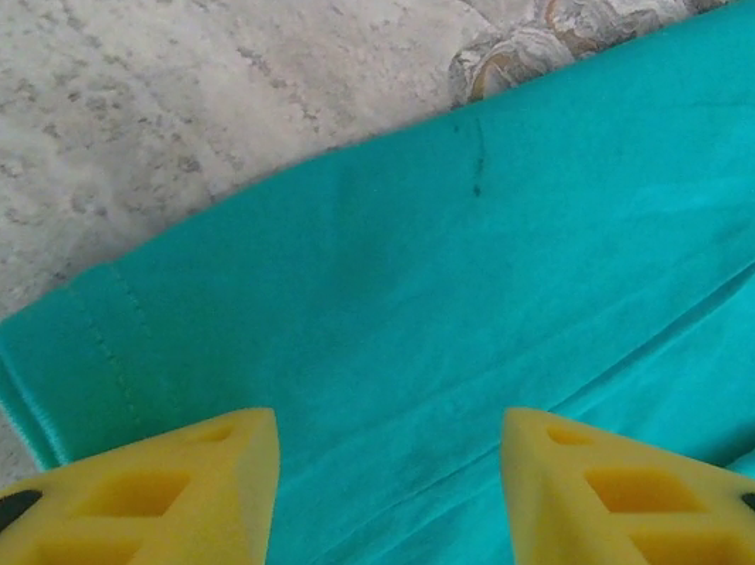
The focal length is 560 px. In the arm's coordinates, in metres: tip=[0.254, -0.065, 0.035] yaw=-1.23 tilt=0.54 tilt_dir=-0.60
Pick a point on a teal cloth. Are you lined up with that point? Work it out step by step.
Teal cloth: at (592, 244)
Going straight down, the gripper lands at: (349, 398)
Error right in the image ~ 0.064 m
Error up in the image ~ 0.025 m
Image right, in the arm's axes = (cos(yaw), sin(yaw)) = (cos(-1.23), sin(-1.23)) = (0.334, -0.942)
Image up, in the arm's axes = (-sin(yaw), cos(yaw)) = (0.942, 0.334)
Move = error right * image right + error up * image up = 0.064 * (0.334, -0.942) + 0.025 * (0.942, 0.334) = (0.045, -0.052) m
Target = tip + move = (0.254, -0.065) + (0.045, -0.052) = (0.299, -0.117) m
Distance to move = sqrt(0.045**2 + (-0.052)**2) = 0.069 m
Lined up (within 0.02 m)? 0.069 >= 0.02, so no
